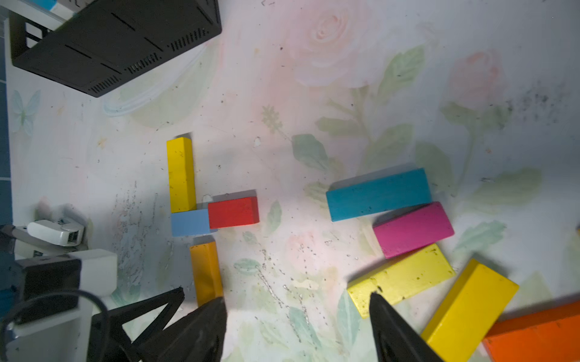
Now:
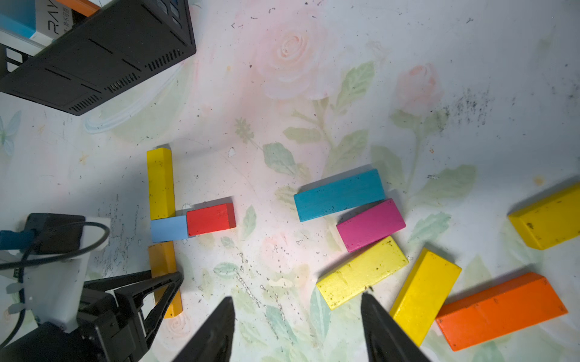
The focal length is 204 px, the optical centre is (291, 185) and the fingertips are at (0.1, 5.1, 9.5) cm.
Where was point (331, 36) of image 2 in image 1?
[375, 16]
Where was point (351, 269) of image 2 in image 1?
[388, 277]
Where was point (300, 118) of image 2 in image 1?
[335, 108]
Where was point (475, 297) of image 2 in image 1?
[531, 319]
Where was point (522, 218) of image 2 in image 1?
out of view
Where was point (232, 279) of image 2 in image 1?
[253, 276]
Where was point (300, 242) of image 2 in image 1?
[329, 242]
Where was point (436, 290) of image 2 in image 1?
[486, 307]
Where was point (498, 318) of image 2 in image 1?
[560, 344]
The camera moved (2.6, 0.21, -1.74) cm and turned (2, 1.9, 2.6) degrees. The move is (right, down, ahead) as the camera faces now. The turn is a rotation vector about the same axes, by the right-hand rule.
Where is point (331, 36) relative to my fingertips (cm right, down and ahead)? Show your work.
Same point in image 1: (375, 16)
Lens distortion: small
With the camera's turn undone = (375, 16) rotated by (-2, -1.9, -2.6) degrees = (358, 26)
Disparity in x = 358 - 331 = 27 px
Pixels from centre = 358 - 291 = 67 px
Depth = (focal length * move right - pixels from centre * move ahead) / disparity = (204 * 2.6 - 67 * (-1.74)) / 27 = (530.4 - (-116.58)) / 27 = 646.98 / 27 = 24.0 cm
Right of the camera ≈ 4.7 cm
Down from the camera ≈ -16.5 cm
From the fingertips = (right, down, depth) - fingertips = (4.7, -16.5, 24.0) - (0.1, 5.1, 9.5) = (4.6, -21.6, 14.5) cm
Is that point where the fingertips would close? no
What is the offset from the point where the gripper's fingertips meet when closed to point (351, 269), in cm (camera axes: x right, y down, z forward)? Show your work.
Same point in image 1: (388, 277)
Lens distortion: small
With the camera's turn undone = (388, 277) rotated by (-2, -1.9, -2.6) degrees = (386, 280)
Disparity in x = 386 - 351 = 35 px
Pixels from centre = 386 - 291 = 95 px
Depth = (focal length * move right - pixels from centre * move ahead) / disparity = (204 * 2.6 - 95 * (-1.74)) / 35 = (530.4 - (-165.3)) / 35 = 695.7 / 35 = 19.9 cm
Right of the camera ≈ 5.9 cm
Down from the camera ≈ 7.7 cm
From the fingertips = (right, down, depth) - fingertips = (5.9, 7.7, 19.9) - (0.1, 5.1, 9.5) = (5.8, 2.6, 10.4) cm
Is that point where the fingertips would close? no
